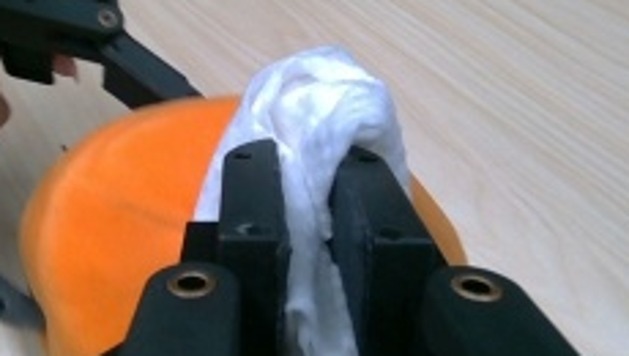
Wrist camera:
Seen from the camera, of pixel <99, 113> and pixel <263, 154> the further one is pixel <99, 113>.
In the real scene, pixel <589, 190> and pixel <567, 12> are separated by 128 mm, point to point.
Between pixel <567, 12> and pixel <220, 236>, the more distant from the lens is pixel <567, 12>.
